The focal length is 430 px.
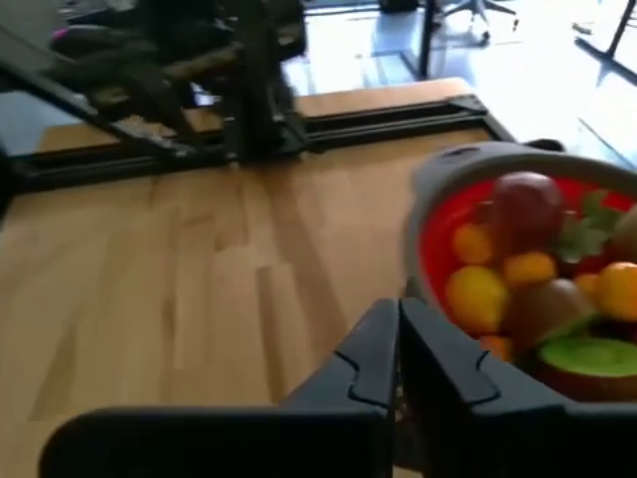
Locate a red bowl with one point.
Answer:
(439, 287)

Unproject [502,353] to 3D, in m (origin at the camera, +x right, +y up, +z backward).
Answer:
(0.104, -0.065, -0.234)

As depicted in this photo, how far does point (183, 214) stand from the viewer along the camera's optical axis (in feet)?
1.96

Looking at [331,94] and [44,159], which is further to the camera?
[331,94]

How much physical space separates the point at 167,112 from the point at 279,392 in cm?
26.2

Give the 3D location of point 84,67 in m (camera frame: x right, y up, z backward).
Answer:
(-0.166, 0.123, -0.324)

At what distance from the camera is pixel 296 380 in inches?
16.41

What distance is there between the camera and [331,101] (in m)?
0.78

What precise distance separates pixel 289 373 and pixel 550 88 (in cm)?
276.1

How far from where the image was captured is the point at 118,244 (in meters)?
0.56

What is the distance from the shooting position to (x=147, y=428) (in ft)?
0.12

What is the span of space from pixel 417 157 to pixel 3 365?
0.57 meters

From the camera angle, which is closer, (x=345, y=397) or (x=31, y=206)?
(x=345, y=397)

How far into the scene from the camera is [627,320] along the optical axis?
20.6 centimetres

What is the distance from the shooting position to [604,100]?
237.6cm

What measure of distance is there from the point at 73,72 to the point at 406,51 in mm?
2989

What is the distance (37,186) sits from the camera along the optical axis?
0.65 meters
